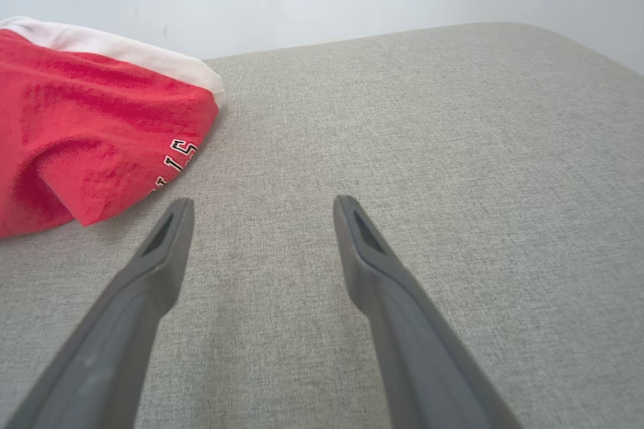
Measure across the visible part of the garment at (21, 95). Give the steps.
True size ≈ 11.5 cm
Endpoints: (9, 19), (44, 230)
Size in pixels = sqrt((44 - 9)^2 + (230 - 19)^2) = 214 px
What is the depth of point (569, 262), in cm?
15.5
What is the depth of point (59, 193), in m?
0.166
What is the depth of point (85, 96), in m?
0.178
